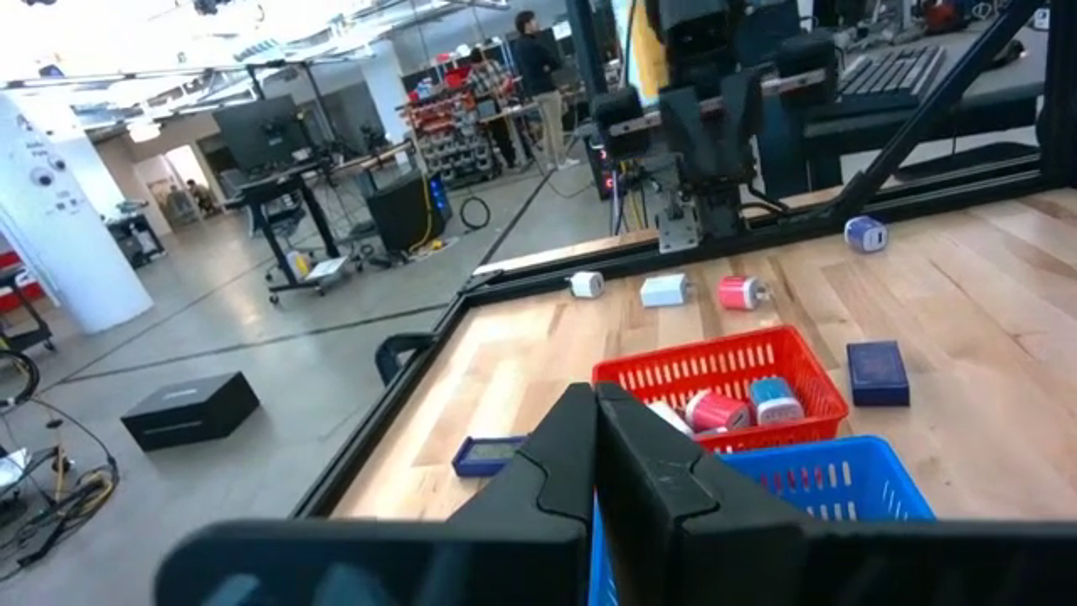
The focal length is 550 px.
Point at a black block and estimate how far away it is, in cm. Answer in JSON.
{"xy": [192, 413], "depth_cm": 254.1}
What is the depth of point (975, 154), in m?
0.707
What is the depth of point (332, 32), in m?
4.791
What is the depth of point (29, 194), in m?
4.148
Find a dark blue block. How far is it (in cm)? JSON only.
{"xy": [877, 367], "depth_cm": 39.5}
